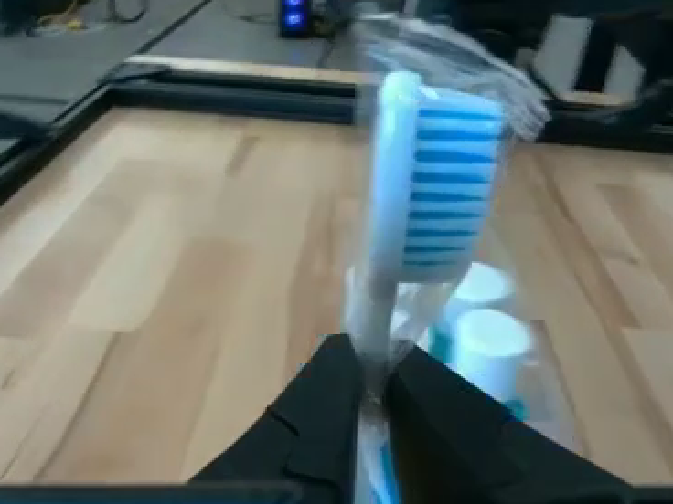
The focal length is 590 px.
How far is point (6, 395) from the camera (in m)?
0.27
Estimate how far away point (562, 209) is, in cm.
45.4
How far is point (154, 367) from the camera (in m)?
0.29
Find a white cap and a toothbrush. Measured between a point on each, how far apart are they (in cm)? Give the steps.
White cap: at (491, 335), depth: about 17.8 cm
Toothbrush: at (439, 128), depth: about 8.2 cm
Difference across the image: about 5.4 cm
Depth difference = 17.8 - 8.2 = 9.6 cm
Distance = sqrt(difference across the image^2 + depth difference^2) = sqrt(5.4^2 + 9.6^2) = 11.0 cm
